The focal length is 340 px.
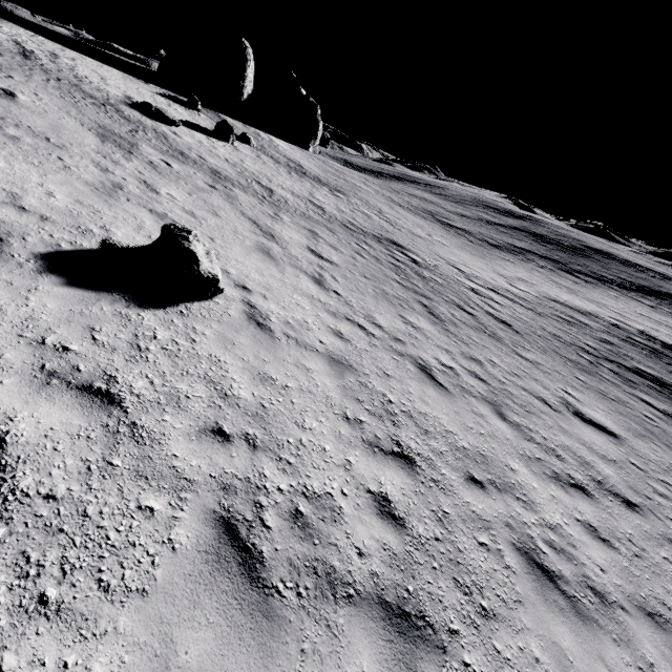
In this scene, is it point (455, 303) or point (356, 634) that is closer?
point (356, 634)

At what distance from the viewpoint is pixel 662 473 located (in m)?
8.54

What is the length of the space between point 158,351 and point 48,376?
125 cm

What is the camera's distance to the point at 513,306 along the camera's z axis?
1819 cm

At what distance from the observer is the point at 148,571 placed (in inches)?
108

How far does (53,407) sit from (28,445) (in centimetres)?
47

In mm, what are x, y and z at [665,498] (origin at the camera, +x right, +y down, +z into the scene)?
(7405, 3649, 7559)

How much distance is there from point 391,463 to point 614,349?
1868cm

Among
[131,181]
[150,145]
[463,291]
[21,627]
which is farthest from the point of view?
[463,291]

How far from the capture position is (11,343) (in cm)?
384

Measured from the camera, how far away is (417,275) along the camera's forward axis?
1587 centimetres

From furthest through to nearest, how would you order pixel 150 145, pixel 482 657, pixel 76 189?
pixel 150 145 > pixel 76 189 > pixel 482 657

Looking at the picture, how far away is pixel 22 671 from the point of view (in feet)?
6.84

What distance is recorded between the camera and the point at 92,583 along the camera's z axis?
2545mm

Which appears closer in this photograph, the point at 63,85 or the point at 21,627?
the point at 21,627

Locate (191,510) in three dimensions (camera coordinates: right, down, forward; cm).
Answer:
(-140, 170, 327)

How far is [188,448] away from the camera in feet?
12.4

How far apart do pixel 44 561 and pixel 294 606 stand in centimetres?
202

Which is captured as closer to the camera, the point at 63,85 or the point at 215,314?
the point at 215,314

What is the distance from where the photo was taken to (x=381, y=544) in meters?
3.90

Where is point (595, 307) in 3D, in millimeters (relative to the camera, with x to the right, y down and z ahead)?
(19735, -2193, 25516)

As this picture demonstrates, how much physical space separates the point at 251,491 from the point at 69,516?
5.20ft

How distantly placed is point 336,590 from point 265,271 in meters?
7.14
